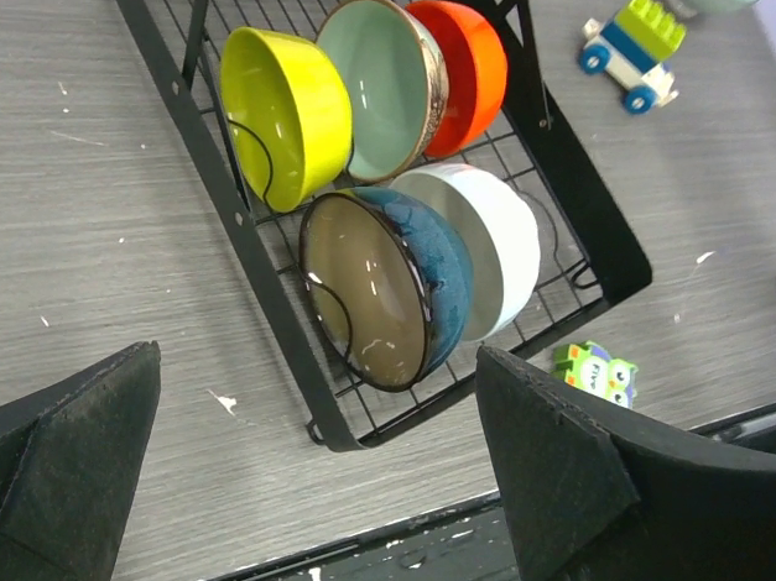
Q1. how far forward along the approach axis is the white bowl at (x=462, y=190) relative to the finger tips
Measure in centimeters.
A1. 15.5 cm

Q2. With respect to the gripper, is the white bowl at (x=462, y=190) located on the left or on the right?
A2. right

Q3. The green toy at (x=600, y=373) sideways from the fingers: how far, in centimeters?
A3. 22.3 cm right

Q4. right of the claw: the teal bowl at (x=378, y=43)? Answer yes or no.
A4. yes

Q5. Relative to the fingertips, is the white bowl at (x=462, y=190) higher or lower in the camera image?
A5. higher

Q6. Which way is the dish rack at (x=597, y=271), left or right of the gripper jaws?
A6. right

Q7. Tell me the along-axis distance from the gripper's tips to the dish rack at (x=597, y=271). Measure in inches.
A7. 8.3 in

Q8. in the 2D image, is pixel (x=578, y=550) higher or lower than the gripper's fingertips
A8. lower

